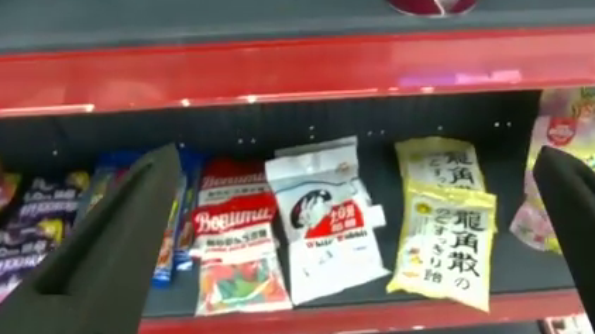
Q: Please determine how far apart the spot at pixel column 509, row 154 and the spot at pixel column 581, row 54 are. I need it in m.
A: 0.485
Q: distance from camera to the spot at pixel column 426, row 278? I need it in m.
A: 0.605
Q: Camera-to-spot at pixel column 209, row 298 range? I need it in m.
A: 0.625
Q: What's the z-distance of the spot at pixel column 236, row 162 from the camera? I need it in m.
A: 0.782
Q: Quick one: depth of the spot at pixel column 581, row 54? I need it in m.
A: 0.305
